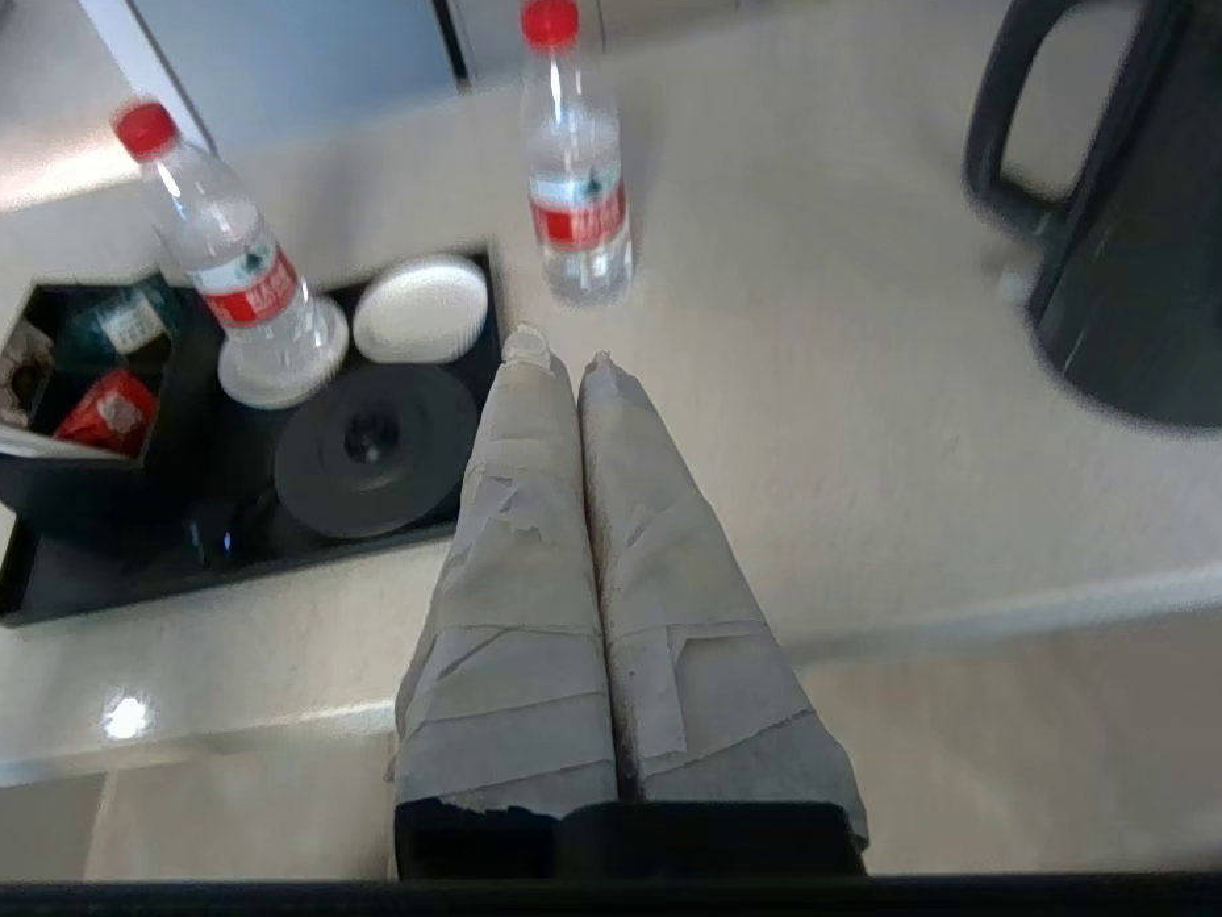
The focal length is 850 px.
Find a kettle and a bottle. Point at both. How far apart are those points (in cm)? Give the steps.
Kettle: pixel (1184, 300), depth ≈ 39.0 cm
Bottle: pixel (570, 119), depth ≈ 48.6 cm
Gap in the image plane ≈ 30.5 cm
Depth gap = 48.6 − 39.0 = 9.6 cm
Straight-line distance = √(gap in the image plane² + depth gap²) = √(30.5² + 9.6²) = 32.0 cm
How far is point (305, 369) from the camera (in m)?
0.599
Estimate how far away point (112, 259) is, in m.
0.739
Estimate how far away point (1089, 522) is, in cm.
42.6
